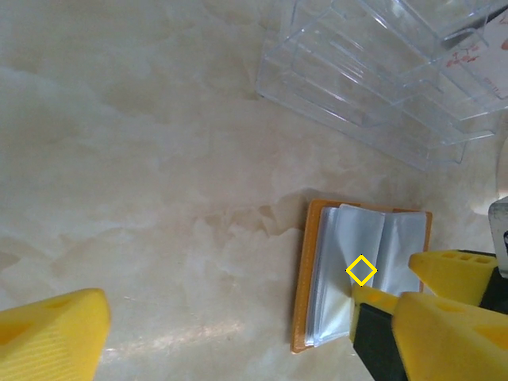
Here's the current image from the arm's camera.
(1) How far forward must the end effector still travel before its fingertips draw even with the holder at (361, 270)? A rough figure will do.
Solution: 118mm
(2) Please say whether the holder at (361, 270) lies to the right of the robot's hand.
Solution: yes
